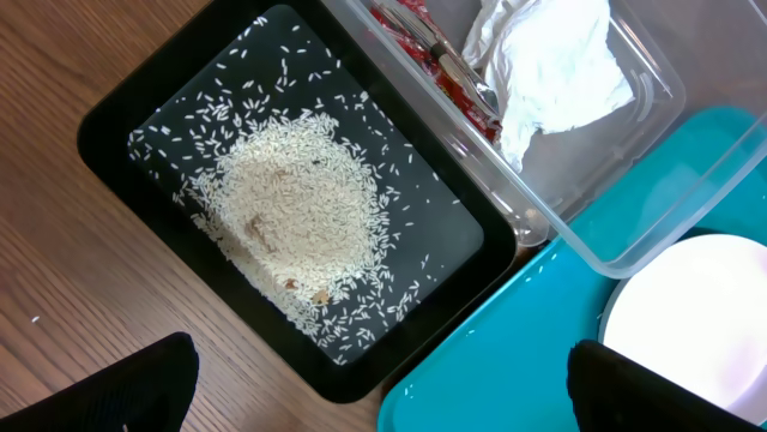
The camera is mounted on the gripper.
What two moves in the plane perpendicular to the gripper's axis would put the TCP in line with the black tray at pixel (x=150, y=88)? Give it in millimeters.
To line the gripper up with the black tray at pixel (x=150, y=88) in its own frame, it should move 164 millimeters left and 34 millimeters up.
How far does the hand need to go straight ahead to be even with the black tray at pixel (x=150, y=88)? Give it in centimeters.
Roughly 21.2 centimeters ahead of the tips.
